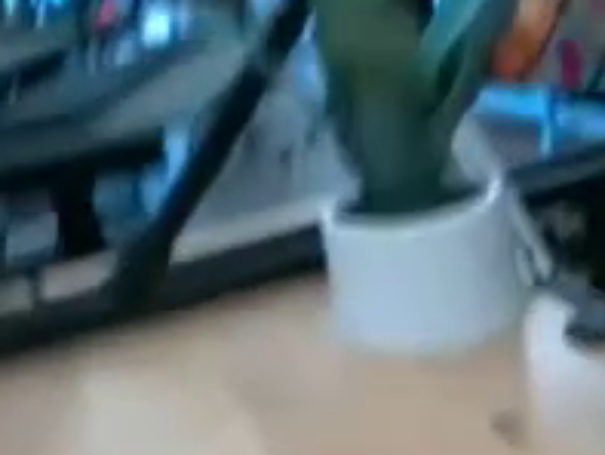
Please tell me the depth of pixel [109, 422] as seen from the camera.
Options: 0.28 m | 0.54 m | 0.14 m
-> 0.54 m
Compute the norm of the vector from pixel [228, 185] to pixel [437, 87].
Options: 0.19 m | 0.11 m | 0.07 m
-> 0.19 m
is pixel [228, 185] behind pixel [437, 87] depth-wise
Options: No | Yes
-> Yes
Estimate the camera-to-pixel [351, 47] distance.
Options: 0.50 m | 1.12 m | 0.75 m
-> 0.50 m
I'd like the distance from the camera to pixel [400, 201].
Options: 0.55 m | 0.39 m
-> 0.55 m
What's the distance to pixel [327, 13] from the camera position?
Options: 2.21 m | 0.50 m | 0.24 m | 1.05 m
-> 0.50 m
